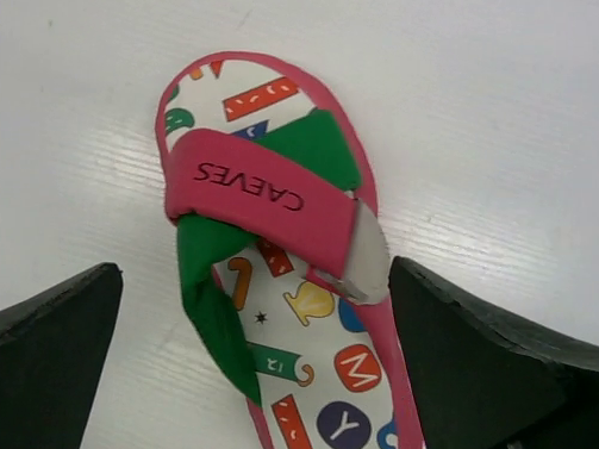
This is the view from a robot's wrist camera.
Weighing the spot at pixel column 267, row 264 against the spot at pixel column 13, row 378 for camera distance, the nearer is the spot at pixel column 13, row 378.
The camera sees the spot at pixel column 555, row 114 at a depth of 11 inches.
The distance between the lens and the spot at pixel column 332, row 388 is 9 inches.
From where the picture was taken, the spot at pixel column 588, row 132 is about 11 inches away.
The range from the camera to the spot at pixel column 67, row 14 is 11 inches.
